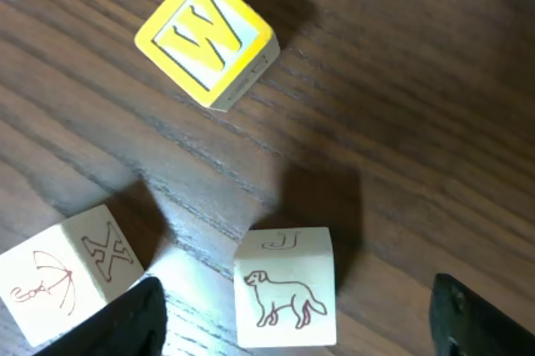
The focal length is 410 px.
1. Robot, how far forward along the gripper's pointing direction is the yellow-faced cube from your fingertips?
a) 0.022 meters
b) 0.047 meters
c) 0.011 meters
b
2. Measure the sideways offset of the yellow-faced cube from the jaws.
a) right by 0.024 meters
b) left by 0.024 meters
b
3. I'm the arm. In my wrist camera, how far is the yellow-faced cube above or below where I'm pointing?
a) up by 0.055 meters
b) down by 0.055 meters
a
